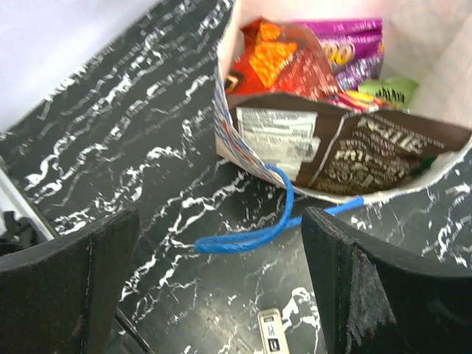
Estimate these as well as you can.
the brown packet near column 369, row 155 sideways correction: right: 13 cm
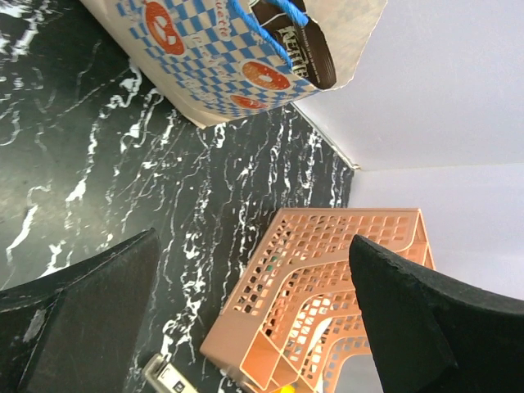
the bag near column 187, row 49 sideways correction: left: 6 cm
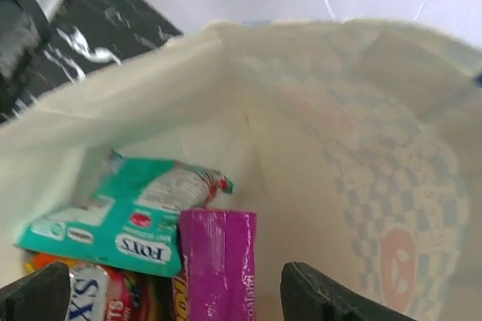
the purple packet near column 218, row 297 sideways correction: right: 2 cm
